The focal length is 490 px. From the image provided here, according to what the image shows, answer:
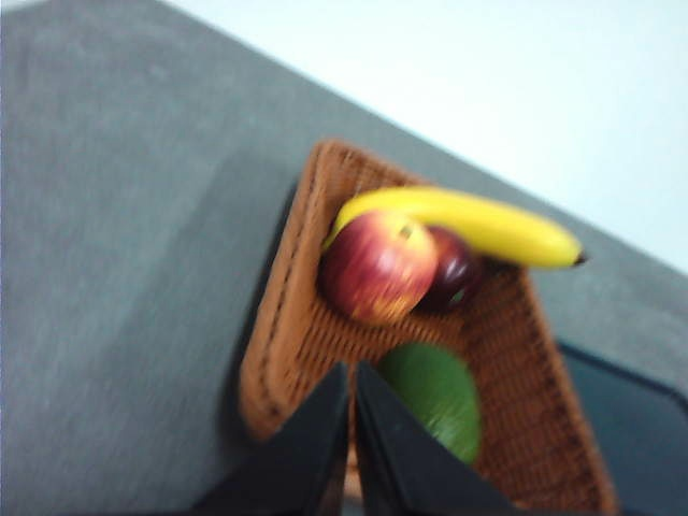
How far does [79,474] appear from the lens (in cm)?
19.6

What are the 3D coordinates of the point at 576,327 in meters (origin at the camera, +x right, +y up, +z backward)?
(0.229, -0.070, -0.501)

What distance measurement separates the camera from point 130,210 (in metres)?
0.320

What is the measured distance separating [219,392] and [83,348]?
2.68 inches

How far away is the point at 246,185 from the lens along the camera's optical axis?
0.406 m

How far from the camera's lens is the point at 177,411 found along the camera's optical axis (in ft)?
0.770

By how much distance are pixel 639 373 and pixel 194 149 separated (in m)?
0.471

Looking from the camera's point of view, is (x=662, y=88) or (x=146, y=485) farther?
(x=662, y=88)

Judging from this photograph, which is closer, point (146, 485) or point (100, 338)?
point (146, 485)

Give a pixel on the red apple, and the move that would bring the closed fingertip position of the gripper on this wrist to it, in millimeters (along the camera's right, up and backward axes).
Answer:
(375,266), offset (13, 25, -171)

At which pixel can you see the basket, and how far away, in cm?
[285, 311], 22.9 cm

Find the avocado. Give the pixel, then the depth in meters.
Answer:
(436, 396), 0.240 meters

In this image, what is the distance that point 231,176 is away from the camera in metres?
0.405

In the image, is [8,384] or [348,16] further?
[348,16]

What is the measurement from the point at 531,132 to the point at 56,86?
581 mm

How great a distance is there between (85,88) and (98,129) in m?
0.061

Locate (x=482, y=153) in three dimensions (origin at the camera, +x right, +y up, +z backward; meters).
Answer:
(0.191, 0.156, -0.720)

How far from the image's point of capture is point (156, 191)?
0.346 m

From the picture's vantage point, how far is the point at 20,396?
0.207 metres

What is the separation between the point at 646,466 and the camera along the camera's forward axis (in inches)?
15.01
